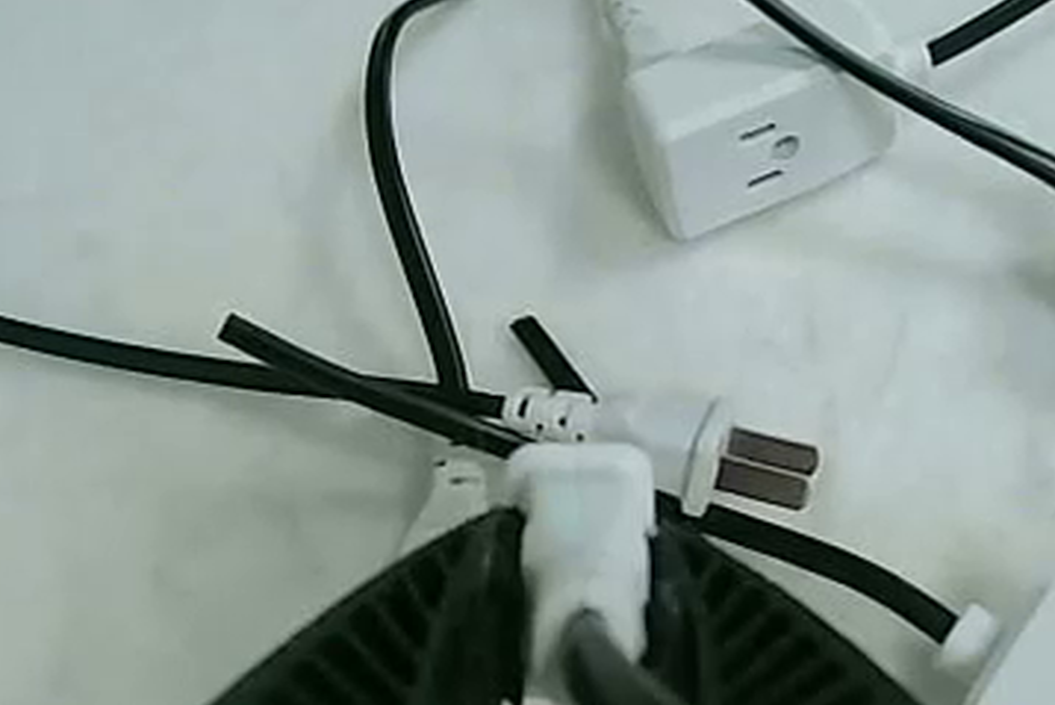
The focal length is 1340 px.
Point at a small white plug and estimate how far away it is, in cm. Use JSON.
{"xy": [688, 438], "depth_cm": 22.0}
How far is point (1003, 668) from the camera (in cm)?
19.1
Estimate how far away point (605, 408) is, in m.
0.227
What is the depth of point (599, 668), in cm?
10.1
